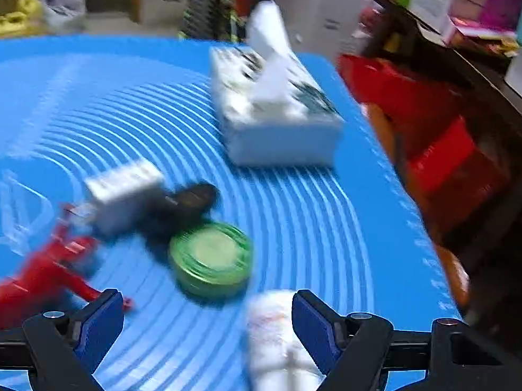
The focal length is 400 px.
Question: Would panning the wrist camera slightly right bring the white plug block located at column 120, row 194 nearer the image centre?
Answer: No.

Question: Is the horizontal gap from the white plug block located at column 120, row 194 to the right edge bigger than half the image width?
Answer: Yes.

